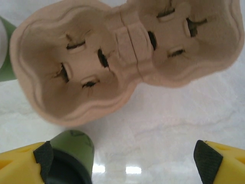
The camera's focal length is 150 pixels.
- How far up or down in the gripper frame must the TCP shift to be aligned with the carrier seen at (58, 69)?
- Up 0.02 m
- how much left or right till im lined up with the carrier seen at (58, 69)
- Left 0.07 m
- How far in front of the tool tip does the carrier seen at (58, 69) sit along the gripper's pointing direction, ignoring sideways offset?
- ~0.09 m
